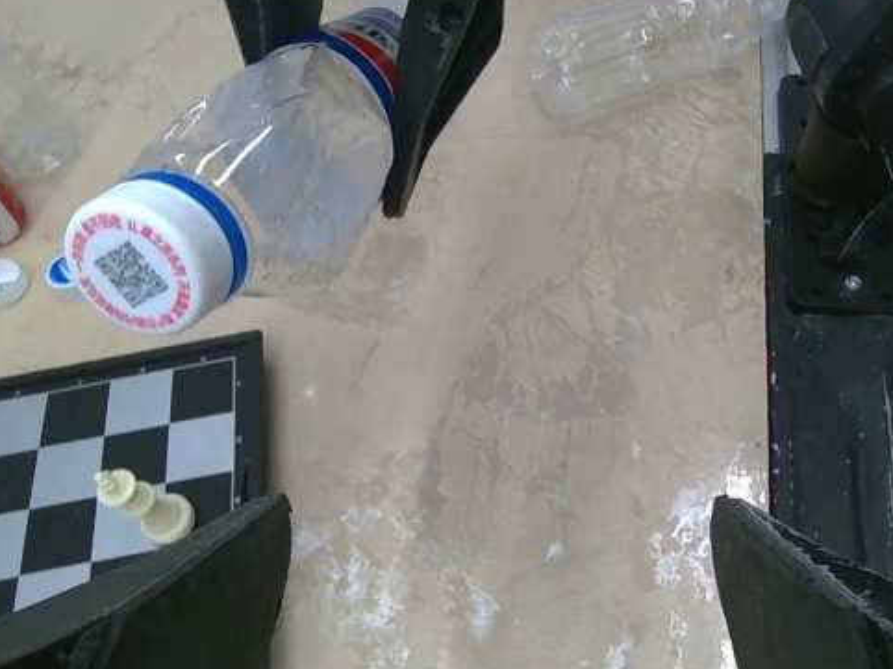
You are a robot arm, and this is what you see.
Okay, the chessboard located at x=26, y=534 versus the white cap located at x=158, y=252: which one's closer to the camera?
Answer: The white cap is the nearer one.
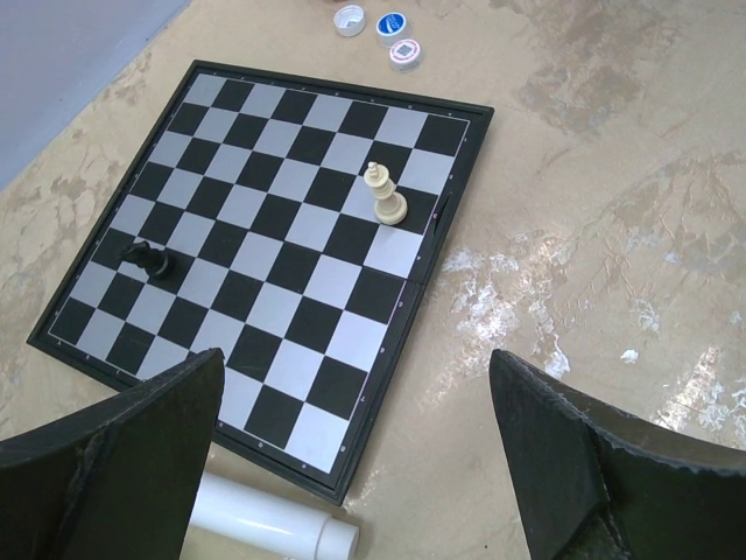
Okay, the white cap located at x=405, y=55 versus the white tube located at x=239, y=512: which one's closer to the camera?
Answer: The white tube is the nearer one.
